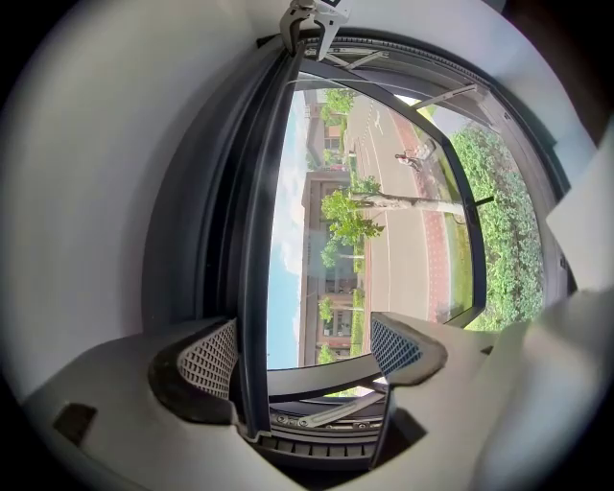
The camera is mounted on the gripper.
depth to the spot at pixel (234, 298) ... 0.08 m
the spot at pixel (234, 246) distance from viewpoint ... 0.09 m
